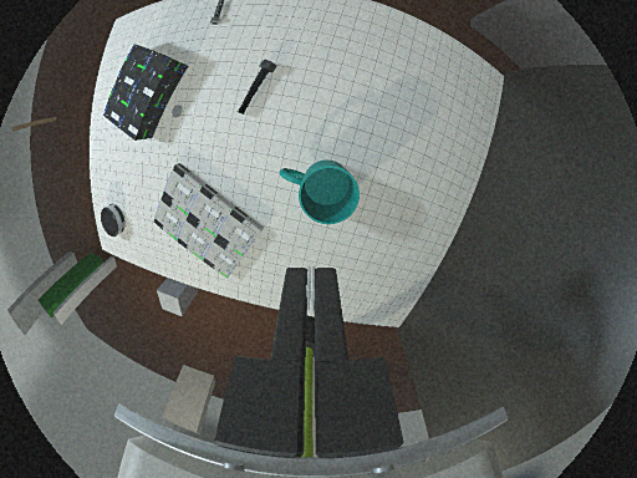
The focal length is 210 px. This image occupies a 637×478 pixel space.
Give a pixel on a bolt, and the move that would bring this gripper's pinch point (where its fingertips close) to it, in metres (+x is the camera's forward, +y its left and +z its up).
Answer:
[258,82], offset (0.144, 0.092, 0.269)

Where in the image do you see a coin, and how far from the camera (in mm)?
(177, 111), 281 mm

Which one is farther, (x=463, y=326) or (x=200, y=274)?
(x=200, y=274)

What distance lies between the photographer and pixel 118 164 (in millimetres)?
315

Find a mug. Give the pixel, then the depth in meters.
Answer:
[325,191], 0.357 meters

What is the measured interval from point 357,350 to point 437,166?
6.928ft

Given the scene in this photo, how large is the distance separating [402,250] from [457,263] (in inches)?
4.99

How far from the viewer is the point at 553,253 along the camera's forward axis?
15.8cm

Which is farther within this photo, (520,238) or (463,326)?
(463,326)

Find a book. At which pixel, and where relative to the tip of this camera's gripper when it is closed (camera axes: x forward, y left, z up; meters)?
(204, 220), offset (0.249, 0.216, 0.056)

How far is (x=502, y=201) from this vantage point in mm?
274

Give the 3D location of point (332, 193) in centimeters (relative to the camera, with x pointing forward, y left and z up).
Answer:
(35.9, -2.5, 7.9)

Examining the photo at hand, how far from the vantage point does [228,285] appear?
0.46m

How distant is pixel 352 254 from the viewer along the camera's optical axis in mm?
420

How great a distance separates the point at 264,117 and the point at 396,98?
0.23m

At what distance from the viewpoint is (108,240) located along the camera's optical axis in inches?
16.04

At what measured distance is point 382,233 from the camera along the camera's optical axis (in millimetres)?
398

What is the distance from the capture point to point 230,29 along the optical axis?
0.706ft

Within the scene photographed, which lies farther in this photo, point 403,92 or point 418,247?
point 418,247

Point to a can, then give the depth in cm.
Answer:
[112, 220], 34.2 cm

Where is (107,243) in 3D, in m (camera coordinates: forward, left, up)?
(0.411, 0.647, -0.013)

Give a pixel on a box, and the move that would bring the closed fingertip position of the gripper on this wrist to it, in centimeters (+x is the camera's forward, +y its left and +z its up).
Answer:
[146, 93], offset (9.8, 29.7, 27.5)

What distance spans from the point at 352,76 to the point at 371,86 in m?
0.04
